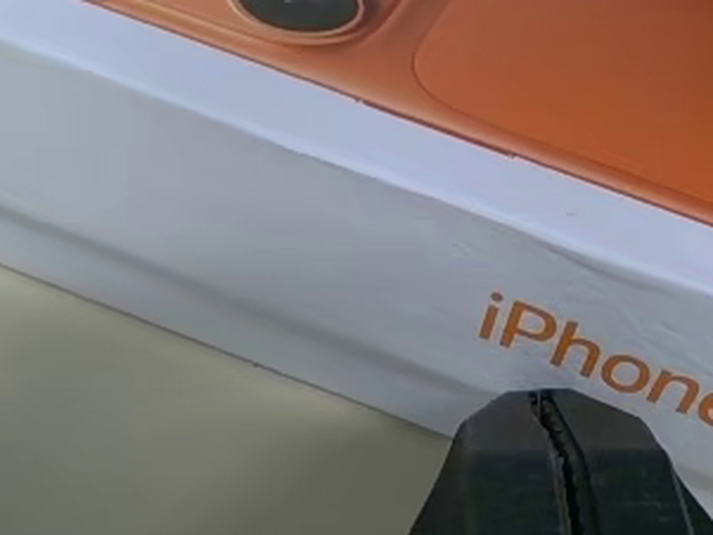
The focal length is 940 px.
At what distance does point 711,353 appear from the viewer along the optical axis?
8.6 cm

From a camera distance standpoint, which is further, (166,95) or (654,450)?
(166,95)

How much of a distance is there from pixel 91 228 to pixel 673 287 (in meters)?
0.066

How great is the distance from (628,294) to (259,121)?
39 millimetres

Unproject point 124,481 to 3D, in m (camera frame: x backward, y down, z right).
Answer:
(-0.112, 0.026, -0.027)

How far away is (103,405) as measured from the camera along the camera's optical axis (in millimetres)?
119

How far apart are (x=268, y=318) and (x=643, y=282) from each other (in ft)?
0.150

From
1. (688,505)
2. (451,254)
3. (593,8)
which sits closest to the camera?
(688,505)

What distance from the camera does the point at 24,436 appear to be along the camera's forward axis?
0.379ft

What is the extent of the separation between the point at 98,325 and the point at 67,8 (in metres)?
0.041

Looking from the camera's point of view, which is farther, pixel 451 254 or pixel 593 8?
pixel 593 8

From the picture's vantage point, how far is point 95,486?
111mm

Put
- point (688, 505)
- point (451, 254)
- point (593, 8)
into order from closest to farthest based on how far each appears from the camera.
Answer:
point (688, 505) → point (451, 254) → point (593, 8)

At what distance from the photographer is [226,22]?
0.339 ft

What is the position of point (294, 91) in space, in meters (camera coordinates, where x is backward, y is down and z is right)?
(-0.096, -0.017, -0.006)

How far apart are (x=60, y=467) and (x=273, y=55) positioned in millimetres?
54

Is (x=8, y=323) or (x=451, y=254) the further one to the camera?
(x=8, y=323)

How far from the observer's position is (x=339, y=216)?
0.093 metres

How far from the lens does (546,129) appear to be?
0.096 meters

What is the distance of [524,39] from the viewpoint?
4.24 inches

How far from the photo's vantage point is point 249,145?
9.2 centimetres

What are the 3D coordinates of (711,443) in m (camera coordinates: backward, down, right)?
(-0.093, 0.018, 0.037)
